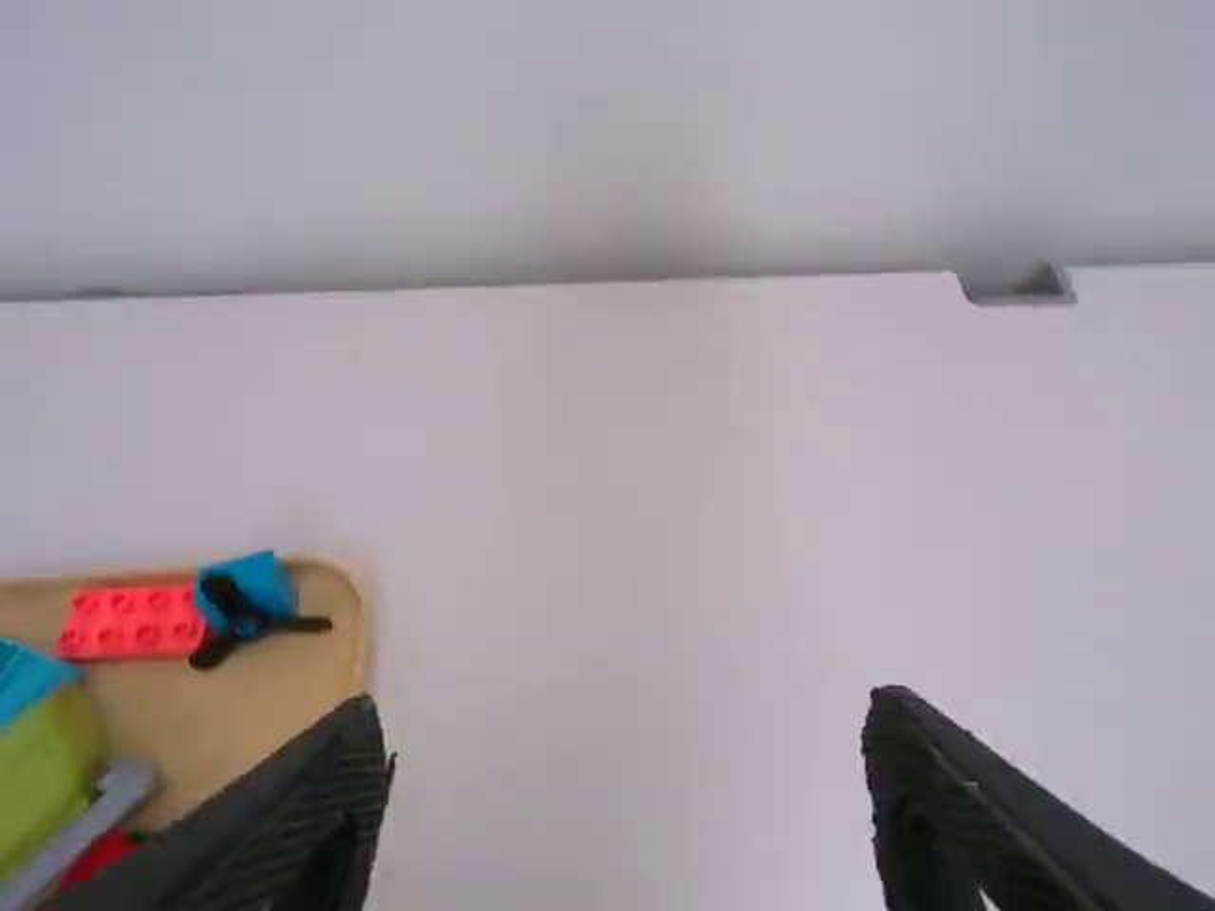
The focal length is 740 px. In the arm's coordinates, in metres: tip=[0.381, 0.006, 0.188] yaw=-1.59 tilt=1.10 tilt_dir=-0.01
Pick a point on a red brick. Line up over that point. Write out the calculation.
Red brick: pixel (124, 623)
Going straight down, the gripper lands: below the image
Error right in the image ≈ -0.225 m
Error up in the image ≈ 0.111 m
Image right, in the arm's axes = (cos(yaw), sin(yaw)) = (cos(-1.59), sin(-1.59)) = (-0.019, -1.000)
Image up, in the arm's axes = (-sin(yaw), cos(yaw)) = (1.000, -0.019)
Move = error right × image right + error up × image up = -0.225 × (-0.019, -1.000) + 0.111 × (1.000, -0.019) = (0.115, 0.223) m
Goal = tip + move = (0.381, 0.006) + (0.115, 0.223) = (0.496, 0.229) m
Length of the move = √(0.115² + 0.223²) = 0.251 m
Lined up already (within 0.02 m)? 0.251 ≥ 0.02, so no
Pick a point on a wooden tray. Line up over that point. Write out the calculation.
Wooden tray: pixel (285, 703)
Going straight down, the gripper lands: below the image
Error right in the image ≈ -0.150 m
Error up in the image ≈ 0.078 m
Image right, in the arm's axes = (cos(yaw), sin(yaw)) = (cos(-1.59), sin(-1.59)) = (-0.019, -1.000)
Image up, in the arm's axes = (-sin(yaw), cos(yaw)) = (1.000, -0.019)
Move = error right × image right + error up × image up = -0.150 × (-0.019, -1.000) + 0.078 × (1.000, -0.019) = (0.081, 0.149) m
Goal = tip + move = (0.381, 0.006) + (0.081, 0.149) = (0.462, 0.155) m
Length of the move = √(0.081² + 0.149²) = 0.170 m
Lined up already (within 0.02 m)? 0.170 ≥ 0.02, so no
